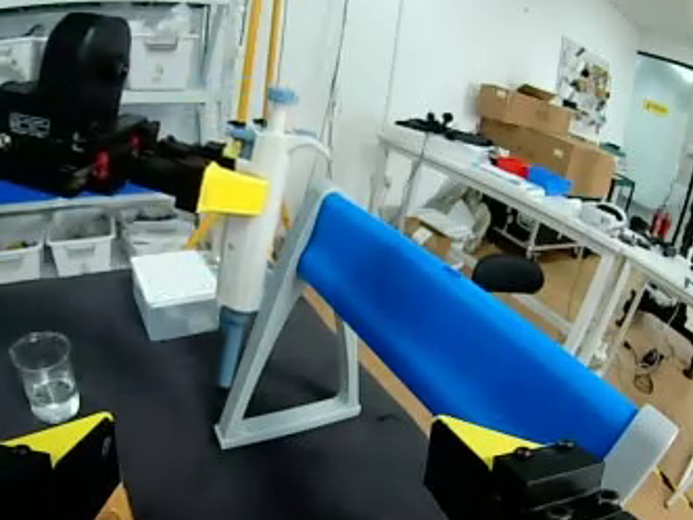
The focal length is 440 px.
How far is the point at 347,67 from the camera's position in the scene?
8.352 ft

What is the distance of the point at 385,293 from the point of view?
269 millimetres

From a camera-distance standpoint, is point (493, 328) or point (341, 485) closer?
point (493, 328)

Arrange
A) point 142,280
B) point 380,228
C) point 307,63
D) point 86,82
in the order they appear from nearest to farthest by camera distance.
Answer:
point 86,82, point 380,228, point 142,280, point 307,63

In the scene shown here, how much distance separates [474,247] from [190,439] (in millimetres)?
2926

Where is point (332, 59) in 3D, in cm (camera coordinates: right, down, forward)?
(-5.0, -119.4, 244.6)

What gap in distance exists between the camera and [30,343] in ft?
1.18

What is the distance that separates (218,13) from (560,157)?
2353mm

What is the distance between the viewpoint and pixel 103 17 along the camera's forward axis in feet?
0.65

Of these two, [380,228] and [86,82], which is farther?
[380,228]

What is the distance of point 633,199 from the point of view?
15.677 feet

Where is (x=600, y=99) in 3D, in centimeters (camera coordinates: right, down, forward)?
(287.9, -174.4, 407.6)

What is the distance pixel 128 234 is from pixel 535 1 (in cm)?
365.3

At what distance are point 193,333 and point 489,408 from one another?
462mm

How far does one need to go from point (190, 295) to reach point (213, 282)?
1.98 inches

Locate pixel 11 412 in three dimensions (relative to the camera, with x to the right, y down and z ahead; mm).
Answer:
(-364, 172, 361)

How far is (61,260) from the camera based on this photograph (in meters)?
1.58

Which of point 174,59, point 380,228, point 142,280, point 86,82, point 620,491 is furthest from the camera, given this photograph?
point 174,59

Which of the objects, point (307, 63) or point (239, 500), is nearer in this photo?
point (239, 500)

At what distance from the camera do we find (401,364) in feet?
0.82

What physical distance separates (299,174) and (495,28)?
2.02 m

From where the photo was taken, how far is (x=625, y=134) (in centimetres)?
476.3

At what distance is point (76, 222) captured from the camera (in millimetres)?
1848
